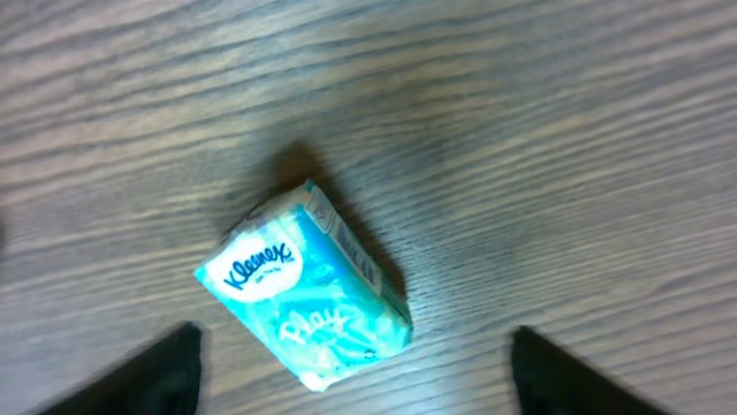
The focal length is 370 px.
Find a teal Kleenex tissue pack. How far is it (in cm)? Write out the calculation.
Pixel: (290, 274)
Edges: (256, 336), (364, 253)
Span in pixels = √((364 - 256)² + (336 - 253)²) = 136 px
True span ≈ 5.1 cm
Distance = focal length · true span / span in pixels = 370 · 5.1 / 136 = 13.9 cm
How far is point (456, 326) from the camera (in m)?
0.176
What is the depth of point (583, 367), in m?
0.070
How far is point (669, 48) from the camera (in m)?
0.125
